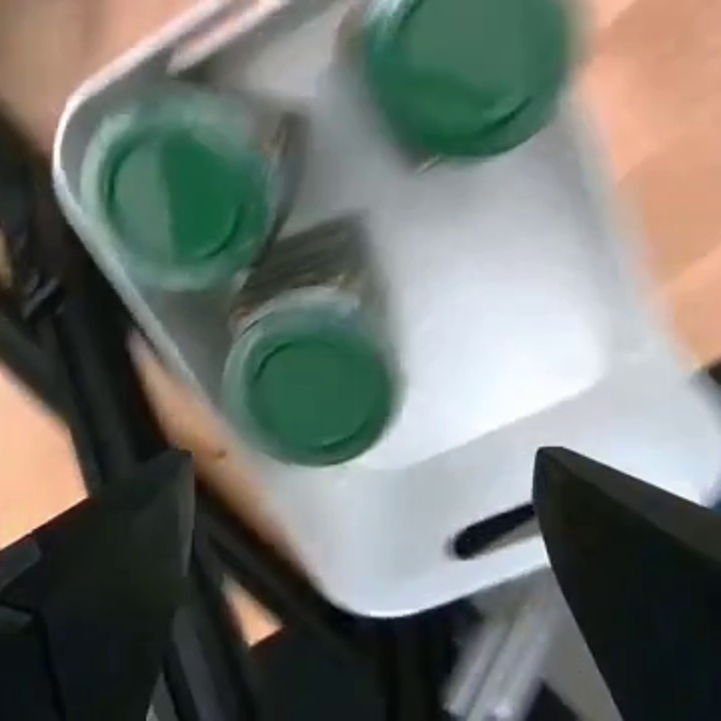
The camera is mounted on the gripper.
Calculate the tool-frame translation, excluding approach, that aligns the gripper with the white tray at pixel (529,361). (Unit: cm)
8.7 cm to the right; 3.4 cm down
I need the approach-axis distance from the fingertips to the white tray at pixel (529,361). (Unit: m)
0.158 m
